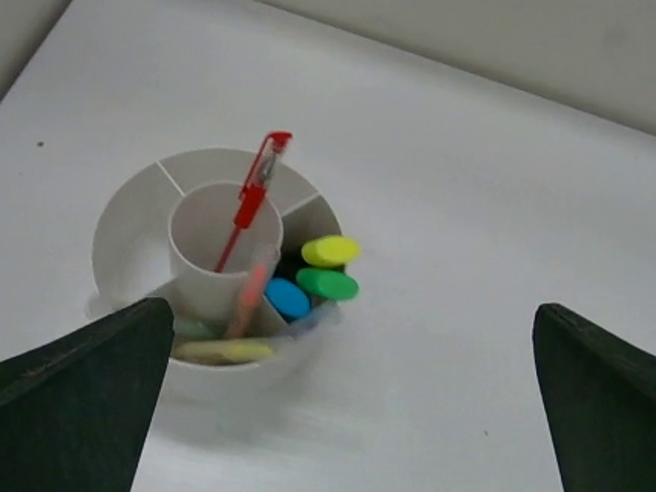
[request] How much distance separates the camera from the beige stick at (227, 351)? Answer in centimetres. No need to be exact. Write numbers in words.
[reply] thirty-three centimetres
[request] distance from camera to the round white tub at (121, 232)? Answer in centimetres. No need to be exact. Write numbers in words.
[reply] thirty-seven centimetres
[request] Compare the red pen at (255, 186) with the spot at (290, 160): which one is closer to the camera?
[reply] the red pen at (255, 186)
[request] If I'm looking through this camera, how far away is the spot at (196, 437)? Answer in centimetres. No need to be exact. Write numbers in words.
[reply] thirty-nine centimetres
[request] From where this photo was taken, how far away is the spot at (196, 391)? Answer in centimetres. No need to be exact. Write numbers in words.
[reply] thirty-eight centimetres
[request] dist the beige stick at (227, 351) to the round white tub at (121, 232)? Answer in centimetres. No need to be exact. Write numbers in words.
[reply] ten centimetres
